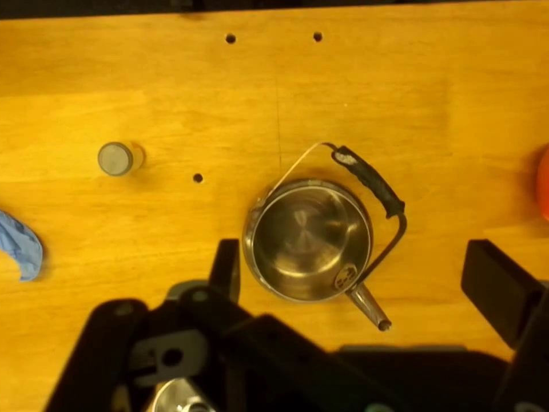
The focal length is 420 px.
Question: I want the one farther from the camera, the spot at (17, 386) or the spot at (536, 376).
Answer: spot at (17, 386)

Question: how far away is the spot at (17, 386) from the spot at (259, 87)
(Unit: centimetres)
Answer: 38.1

Question: Find out if the spot at (11, 85) is farther than 20 cm from the camera
Answer: Yes.

Question: What's the spatial distance between the spot at (337, 179) and the spot at (11, 85), in centimetres?
Answer: 31.1

Question: How far away does the spot at (509, 217) sit from the point where this was shot, in centimetres?
Answer: 41.3

Question: distance from camera to the spot at (259, 87), in centimetres?
Answer: 38.9

Question: If you measured straight from the spot at (478, 147) to the spot at (509, 217) with a ruler, what would you get, in centimetres?
Answer: 7.7

Question: depth from camera for the spot at (478, 147)
(Unit: centimetres)
Answer: 40.3

